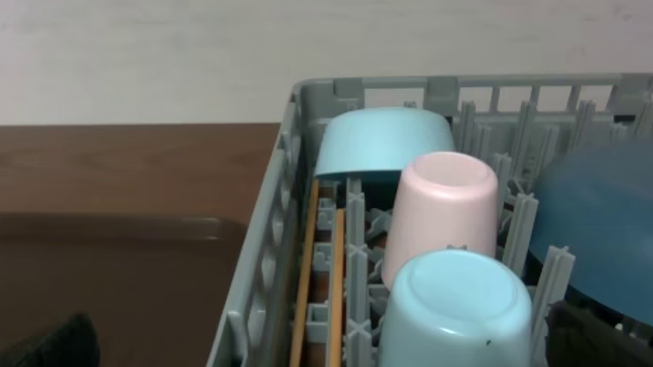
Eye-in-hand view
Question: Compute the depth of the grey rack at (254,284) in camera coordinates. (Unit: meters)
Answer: That's 0.222 meters.

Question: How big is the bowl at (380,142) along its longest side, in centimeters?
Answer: It's 9.9 centimeters long.

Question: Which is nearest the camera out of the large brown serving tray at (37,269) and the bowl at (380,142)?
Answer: It looks like the bowl is nearer.

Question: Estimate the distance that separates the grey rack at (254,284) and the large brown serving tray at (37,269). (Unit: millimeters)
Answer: ~257 millimeters

